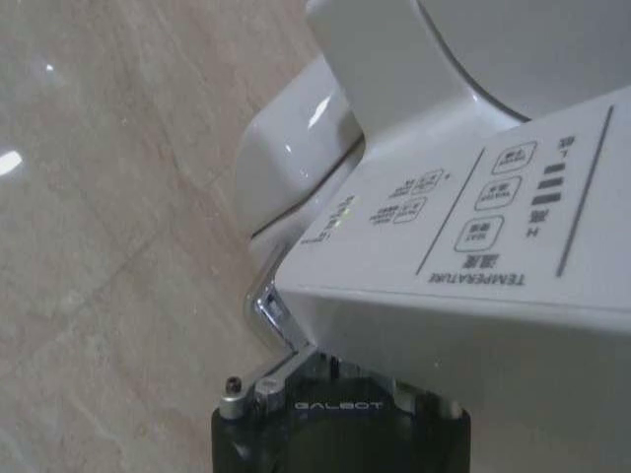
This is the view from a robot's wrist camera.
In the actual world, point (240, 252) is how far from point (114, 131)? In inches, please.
Straight line: 9.3 in.

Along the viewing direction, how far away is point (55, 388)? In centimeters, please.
About 41.6 cm.

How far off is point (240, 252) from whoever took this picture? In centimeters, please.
Around 55.0 cm.

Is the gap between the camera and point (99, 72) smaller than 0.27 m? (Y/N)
N

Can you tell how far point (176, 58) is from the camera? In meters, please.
Close to 0.548 m.

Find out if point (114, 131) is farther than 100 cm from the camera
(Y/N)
N

